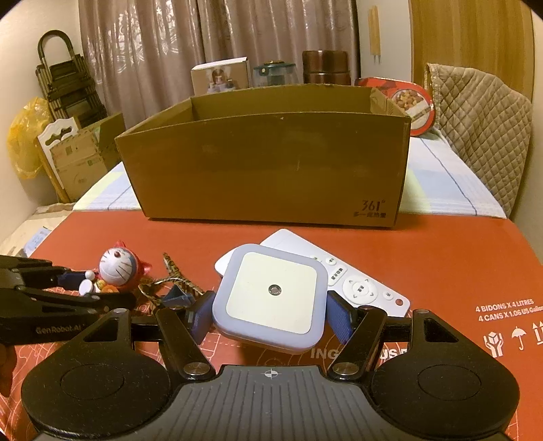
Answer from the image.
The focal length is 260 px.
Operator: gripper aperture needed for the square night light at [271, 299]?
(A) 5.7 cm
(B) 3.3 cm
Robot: A
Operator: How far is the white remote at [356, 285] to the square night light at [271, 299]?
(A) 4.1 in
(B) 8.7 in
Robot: A
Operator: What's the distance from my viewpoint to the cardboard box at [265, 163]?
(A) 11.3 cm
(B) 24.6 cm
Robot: B
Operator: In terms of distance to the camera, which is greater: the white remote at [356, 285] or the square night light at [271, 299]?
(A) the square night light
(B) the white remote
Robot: B
